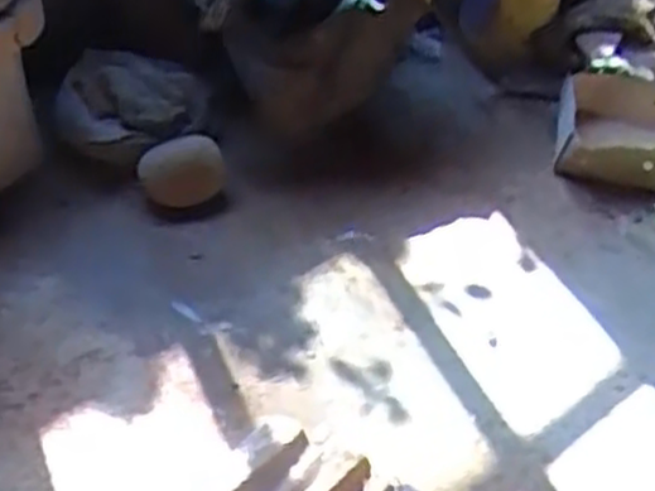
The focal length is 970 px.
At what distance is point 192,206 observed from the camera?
123.0 cm

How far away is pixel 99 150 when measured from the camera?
1.246 meters

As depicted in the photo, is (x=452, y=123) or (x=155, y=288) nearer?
(x=155, y=288)

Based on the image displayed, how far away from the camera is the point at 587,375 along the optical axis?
1036 mm

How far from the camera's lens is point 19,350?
1.050 m

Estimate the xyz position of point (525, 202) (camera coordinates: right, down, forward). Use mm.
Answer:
(255, -55, 1259)

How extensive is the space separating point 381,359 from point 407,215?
0.229m

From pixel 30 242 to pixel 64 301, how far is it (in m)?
0.112

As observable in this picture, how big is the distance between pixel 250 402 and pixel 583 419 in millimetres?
340

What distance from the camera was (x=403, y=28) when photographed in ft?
4.130

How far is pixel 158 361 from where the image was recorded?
101.5 cm

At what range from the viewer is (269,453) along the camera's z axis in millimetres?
895

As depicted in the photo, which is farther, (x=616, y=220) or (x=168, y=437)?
(x=616, y=220)

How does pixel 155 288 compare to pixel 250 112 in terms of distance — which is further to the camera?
pixel 250 112

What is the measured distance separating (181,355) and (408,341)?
0.820 ft

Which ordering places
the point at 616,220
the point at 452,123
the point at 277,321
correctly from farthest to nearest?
the point at 452,123 > the point at 616,220 > the point at 277,321

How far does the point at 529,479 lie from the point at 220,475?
0.297 m

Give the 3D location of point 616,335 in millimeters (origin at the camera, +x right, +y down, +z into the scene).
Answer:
(319, 99, 1079)

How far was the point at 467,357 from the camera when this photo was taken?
1069mm

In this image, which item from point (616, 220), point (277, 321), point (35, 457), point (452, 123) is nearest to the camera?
point (35, 457)

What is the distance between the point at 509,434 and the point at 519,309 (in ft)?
0.575

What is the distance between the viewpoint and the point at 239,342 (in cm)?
104.2

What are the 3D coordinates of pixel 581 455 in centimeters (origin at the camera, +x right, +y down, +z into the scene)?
(24.9, 20.6, 95.5)
